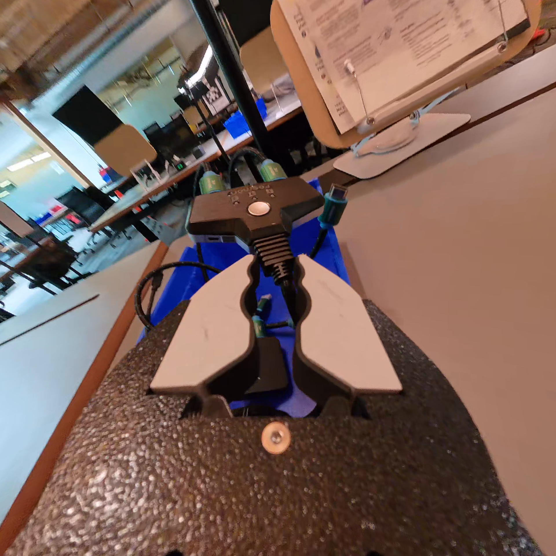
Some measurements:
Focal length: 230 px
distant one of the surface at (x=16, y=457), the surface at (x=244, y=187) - The surface at (x=16, y=457).
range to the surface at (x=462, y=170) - 348 mm.
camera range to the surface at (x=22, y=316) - 823 mm.
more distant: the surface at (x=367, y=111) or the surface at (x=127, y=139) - The surface at (x=127, y=139).
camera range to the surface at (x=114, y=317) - 480 mm.
